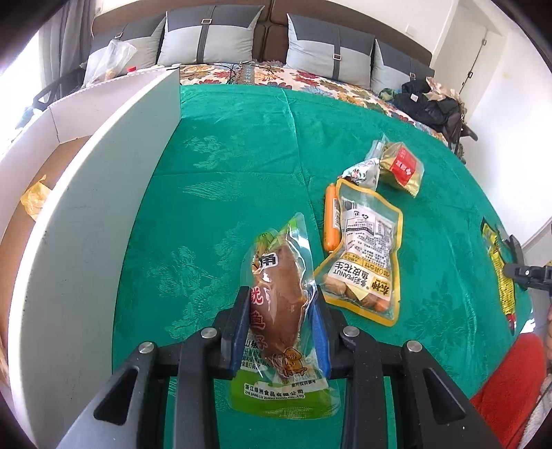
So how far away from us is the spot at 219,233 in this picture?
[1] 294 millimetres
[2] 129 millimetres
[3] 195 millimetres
3
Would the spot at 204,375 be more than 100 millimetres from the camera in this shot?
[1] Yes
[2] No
2
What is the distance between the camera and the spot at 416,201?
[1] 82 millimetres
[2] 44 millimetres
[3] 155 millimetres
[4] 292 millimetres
4
